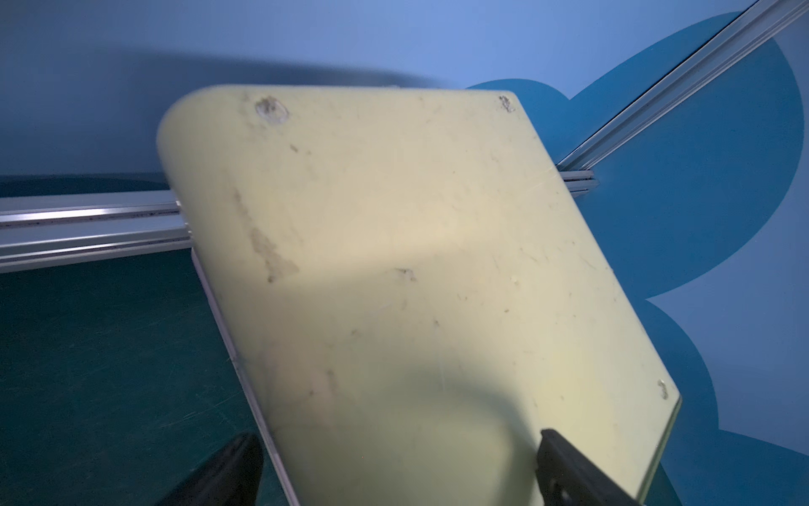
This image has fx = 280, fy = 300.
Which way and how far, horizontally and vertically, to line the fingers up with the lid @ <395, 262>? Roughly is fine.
left: 0 centimetres, up: 4 centimetres
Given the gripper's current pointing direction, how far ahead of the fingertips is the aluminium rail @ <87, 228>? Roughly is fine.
roughly 11 centimetres
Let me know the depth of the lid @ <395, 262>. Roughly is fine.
roughly 10 centimetres
